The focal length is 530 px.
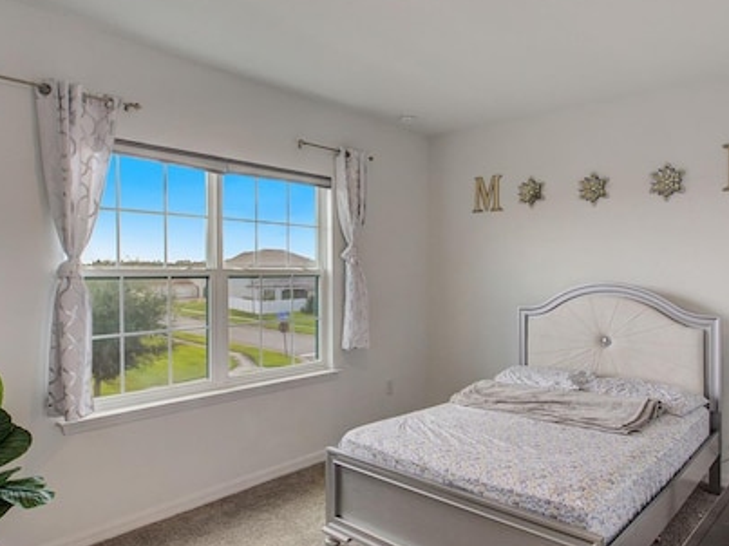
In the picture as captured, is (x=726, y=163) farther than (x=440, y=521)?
Yes

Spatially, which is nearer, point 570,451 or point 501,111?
point 570,451

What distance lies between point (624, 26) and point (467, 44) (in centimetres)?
75

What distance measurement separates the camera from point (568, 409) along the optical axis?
2780 millimetres

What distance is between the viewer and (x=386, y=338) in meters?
4.19

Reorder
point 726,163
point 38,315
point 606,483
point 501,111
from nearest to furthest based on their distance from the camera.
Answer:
point 606,483
point 38,315
point 726,163
point 501,111

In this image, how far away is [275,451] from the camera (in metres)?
3.44

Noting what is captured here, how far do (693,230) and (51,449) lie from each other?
12.0ft

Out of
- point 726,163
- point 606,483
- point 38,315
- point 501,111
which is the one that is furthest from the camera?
point 501,111

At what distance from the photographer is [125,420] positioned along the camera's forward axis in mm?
2775

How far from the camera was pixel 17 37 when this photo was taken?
2465 millimetres

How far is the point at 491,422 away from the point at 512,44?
1949 mm

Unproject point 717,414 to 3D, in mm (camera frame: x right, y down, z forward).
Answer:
(2051, 825, 2924)

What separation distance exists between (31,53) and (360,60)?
60.2 inches

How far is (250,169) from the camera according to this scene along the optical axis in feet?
10.9

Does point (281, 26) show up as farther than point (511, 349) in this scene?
No

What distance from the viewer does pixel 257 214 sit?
346 cm

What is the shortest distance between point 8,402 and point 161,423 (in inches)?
28.1

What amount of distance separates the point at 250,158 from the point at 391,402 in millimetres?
2145

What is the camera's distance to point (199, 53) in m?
2.91

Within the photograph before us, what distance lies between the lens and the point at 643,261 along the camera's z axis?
335 centimetres

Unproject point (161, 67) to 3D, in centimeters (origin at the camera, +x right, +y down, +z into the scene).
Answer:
(-106, -109, 292)

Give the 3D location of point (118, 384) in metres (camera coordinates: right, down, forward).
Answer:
(-1.26, 0.58, 2.89)
